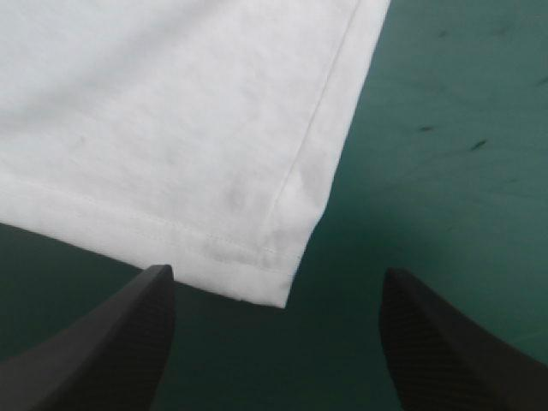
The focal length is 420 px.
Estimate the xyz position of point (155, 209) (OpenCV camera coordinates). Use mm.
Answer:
(-43, 9, 156)

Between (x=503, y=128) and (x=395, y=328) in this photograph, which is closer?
(x=395, y=328)

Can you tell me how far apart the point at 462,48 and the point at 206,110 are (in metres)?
0.093

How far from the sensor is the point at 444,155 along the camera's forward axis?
15.1cm

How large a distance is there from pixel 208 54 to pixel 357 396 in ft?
0.450

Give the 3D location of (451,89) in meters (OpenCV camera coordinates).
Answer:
(0.063, -0.034, 0.150)

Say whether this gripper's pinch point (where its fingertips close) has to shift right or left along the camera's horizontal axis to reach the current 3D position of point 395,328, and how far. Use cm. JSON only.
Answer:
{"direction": "right", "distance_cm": 3.0}

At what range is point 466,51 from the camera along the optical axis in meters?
0.149

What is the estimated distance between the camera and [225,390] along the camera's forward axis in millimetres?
166

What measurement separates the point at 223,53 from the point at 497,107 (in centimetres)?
9.7

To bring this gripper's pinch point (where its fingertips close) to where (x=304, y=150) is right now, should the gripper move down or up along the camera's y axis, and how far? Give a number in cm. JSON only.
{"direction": "up", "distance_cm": 4.5}

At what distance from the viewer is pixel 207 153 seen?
0.152m

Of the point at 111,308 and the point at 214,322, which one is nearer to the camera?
the point at 111,308

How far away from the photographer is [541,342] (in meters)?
0.151

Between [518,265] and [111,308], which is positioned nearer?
[111,308]

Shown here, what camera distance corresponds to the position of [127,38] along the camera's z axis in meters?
0.151

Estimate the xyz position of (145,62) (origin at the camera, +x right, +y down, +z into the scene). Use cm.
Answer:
(-4.5, -4.4, 15.1)

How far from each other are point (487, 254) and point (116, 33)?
6.02 inches

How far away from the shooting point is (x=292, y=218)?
0.152 metres

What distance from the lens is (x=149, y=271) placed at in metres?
0.112

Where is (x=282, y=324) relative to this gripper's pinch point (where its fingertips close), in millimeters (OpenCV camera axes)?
(2, 21, 39)

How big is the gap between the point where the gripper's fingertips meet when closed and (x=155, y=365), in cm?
3.7

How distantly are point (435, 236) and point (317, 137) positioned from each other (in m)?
0.056

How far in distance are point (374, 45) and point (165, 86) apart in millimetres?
75

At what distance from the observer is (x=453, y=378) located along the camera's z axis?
0.078 m
